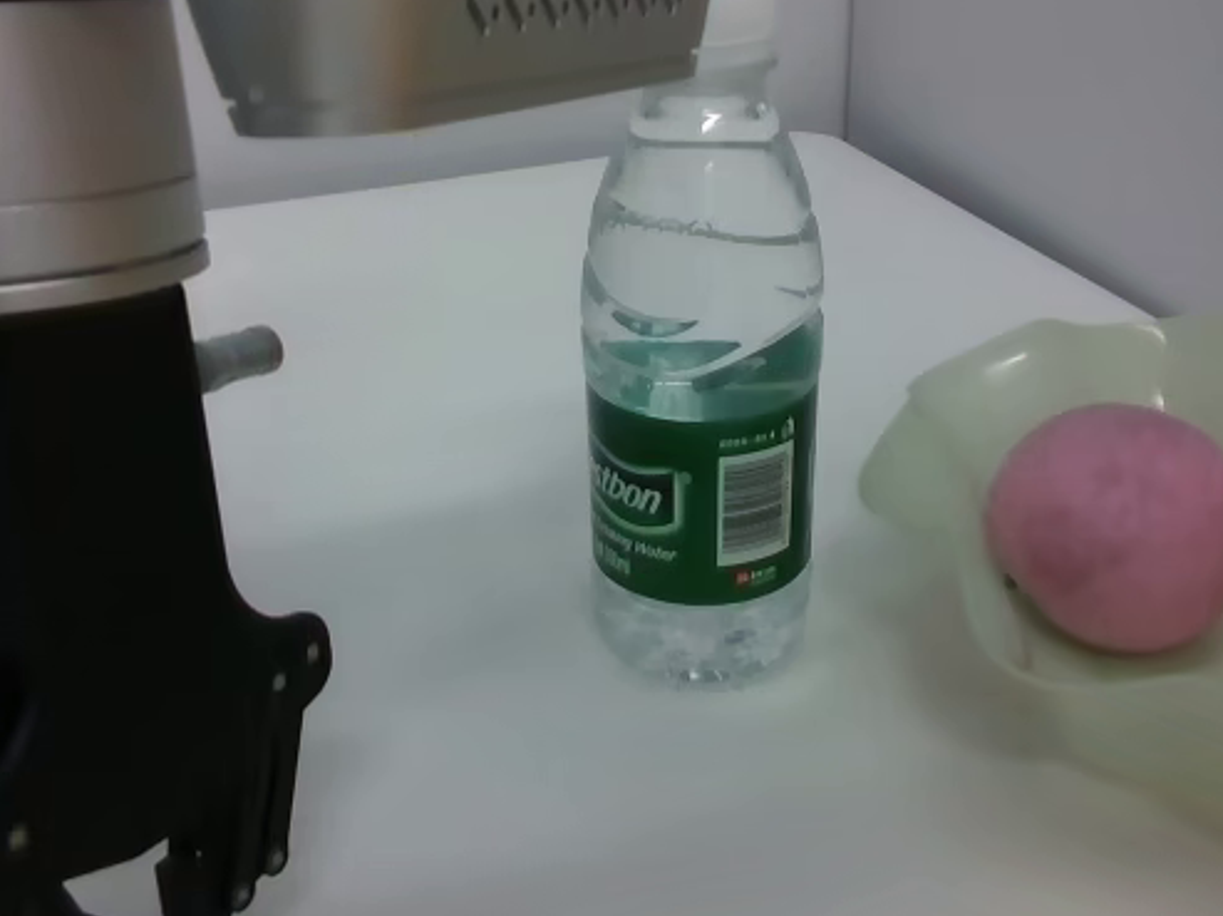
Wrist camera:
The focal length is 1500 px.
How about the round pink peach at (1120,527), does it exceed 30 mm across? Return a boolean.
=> true
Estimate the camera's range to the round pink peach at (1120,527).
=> Roughly 377 mm.
